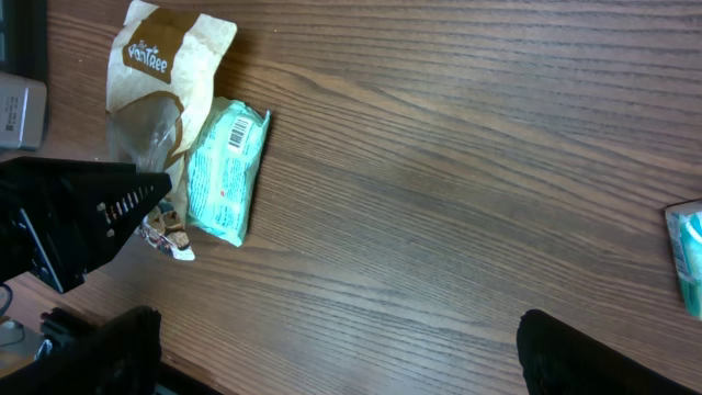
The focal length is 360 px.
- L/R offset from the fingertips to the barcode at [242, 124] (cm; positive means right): -9.1
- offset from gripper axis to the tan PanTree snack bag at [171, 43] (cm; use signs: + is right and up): [-15.0, 6.5]
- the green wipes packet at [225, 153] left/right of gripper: left
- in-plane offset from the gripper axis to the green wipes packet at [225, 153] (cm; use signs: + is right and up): [-10.8, -2.4]
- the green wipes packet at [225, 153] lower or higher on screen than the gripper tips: higher
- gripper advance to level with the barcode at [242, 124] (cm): 22.8
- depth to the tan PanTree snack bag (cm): 29.7
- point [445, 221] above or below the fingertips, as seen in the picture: above
